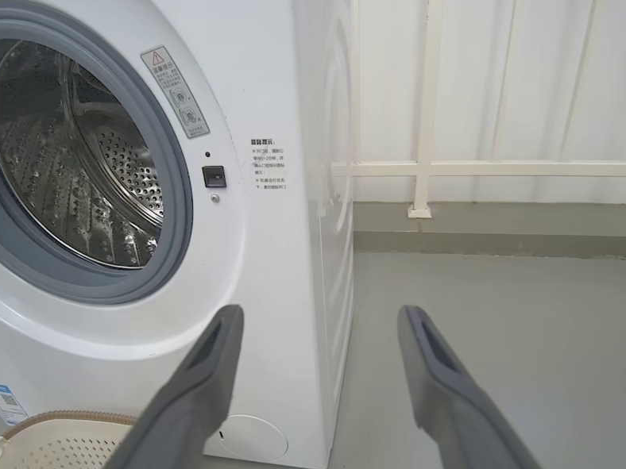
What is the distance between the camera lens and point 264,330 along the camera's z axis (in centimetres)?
43.0

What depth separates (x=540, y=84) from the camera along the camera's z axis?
3.421 feet

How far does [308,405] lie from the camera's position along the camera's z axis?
0.471 metres

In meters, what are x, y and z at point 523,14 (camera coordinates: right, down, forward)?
(0.518, -0.542, 0.981)

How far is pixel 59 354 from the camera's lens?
1.684 feet

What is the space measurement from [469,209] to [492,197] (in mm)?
88

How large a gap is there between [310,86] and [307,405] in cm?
36.2

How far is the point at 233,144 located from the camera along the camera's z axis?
0.353m

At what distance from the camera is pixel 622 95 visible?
3.326 ft

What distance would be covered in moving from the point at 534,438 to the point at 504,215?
745 millimetres

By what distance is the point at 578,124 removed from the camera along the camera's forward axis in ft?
3.491

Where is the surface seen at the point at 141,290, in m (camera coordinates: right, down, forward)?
(-0.206, 0.067, 0.461)

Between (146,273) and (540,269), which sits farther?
(540,269)

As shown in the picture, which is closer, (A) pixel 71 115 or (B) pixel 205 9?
(B) pixel 205 9

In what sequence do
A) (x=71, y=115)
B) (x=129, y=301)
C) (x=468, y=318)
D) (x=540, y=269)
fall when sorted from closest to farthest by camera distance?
(x=129, y=301) < (x=71, y=115) < (x=468, y=318) < (x=540, y=269)

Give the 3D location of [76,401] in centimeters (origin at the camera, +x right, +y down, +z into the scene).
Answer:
(-35.0, 24.8, 55.6)

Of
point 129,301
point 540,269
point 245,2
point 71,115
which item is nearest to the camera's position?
point 245,2

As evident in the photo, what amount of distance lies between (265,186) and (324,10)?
0.199 metres

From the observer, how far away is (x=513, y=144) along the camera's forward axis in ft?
3.672

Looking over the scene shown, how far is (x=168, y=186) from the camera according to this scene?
38.6 cm

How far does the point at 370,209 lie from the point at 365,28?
1.662 feet

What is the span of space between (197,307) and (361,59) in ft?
2.823

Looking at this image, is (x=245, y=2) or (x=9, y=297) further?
(x=9, y=297)
